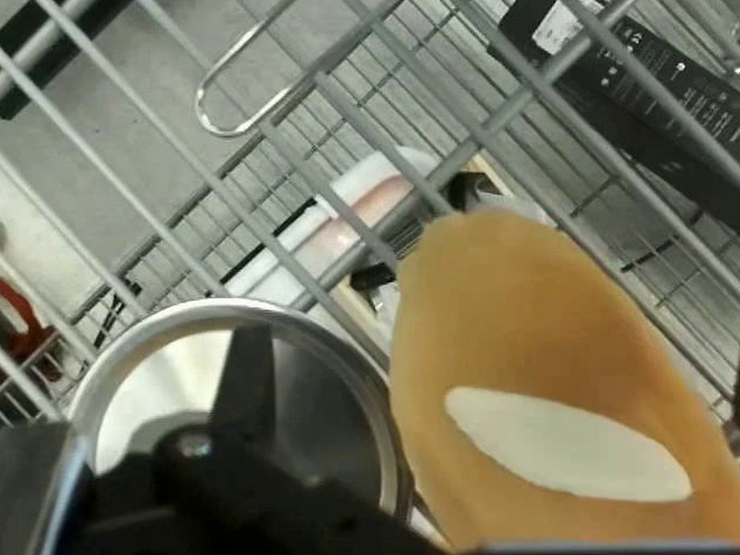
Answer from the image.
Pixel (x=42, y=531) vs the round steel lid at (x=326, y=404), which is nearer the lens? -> pixel (x=42, y=531)
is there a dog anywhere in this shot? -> no, there's no dog in view.
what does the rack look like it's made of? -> it looks like it's made of metal wire.
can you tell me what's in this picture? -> a close-up view through a grey wire rack shows a round shiny metal item, a tan object with a pale oval on it, and a black box with small white print.
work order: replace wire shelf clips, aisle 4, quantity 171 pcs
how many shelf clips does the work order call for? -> it calls for 171 pcs.
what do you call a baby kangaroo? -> a joey
